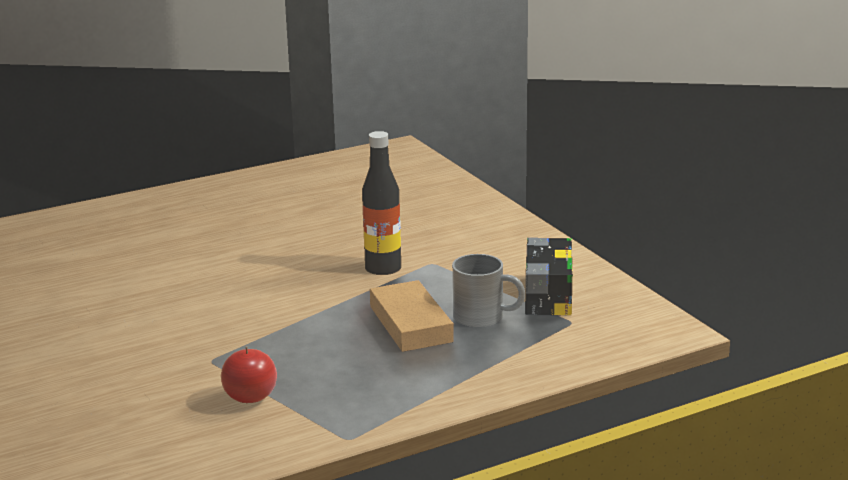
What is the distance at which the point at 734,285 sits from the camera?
371.3 cm

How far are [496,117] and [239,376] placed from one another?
190.5cm

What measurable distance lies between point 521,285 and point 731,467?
0.52 m

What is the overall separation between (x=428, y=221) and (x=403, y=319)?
433 millimetres

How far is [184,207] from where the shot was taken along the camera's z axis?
252.1 centimetres

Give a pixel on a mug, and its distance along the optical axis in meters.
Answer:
(481, 290), 2.054 meters

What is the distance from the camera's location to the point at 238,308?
2.15 meters

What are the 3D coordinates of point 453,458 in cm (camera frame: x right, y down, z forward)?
(6.3, 47.0, 298.6)

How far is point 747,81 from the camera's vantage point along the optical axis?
5.25 m

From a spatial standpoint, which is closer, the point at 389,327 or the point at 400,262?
the point at 389,327

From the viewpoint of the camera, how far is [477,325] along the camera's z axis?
2.08 meters

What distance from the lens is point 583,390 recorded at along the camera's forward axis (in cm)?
192.4

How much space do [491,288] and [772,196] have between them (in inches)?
95.19

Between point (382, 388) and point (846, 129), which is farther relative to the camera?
point (846, 129)

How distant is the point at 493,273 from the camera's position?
6.725ft

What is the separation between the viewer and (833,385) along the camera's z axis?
1.67 meters

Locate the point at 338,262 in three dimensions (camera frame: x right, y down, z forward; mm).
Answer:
(-141, 37, 2295)

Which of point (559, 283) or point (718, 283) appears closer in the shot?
point (559, 283)
